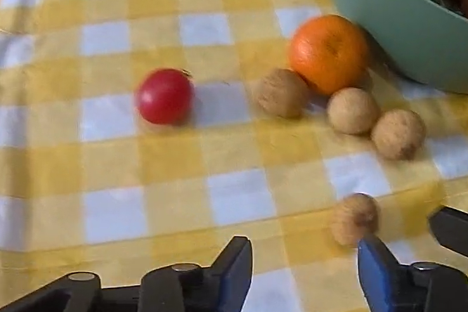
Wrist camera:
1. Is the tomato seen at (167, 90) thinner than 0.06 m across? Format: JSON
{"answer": true}
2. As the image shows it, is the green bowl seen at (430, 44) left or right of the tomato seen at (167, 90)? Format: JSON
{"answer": "right"}
